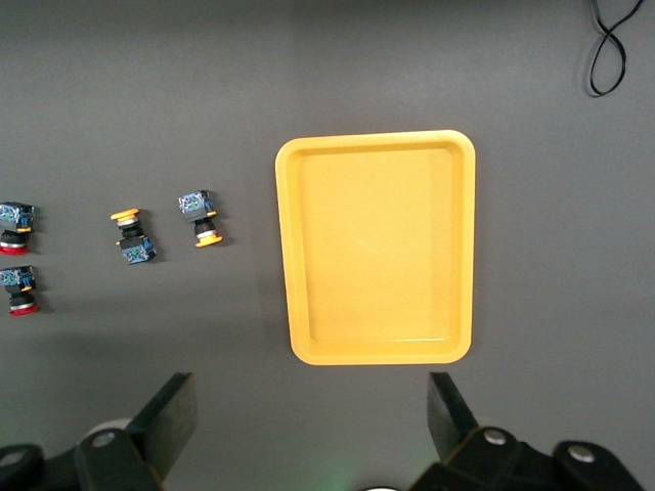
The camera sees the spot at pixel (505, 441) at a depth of 10.2 cm.
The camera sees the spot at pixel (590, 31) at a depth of 49.5 cm.
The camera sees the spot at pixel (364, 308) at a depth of 60.1 cm.
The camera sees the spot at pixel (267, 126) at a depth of 55.5 cm.
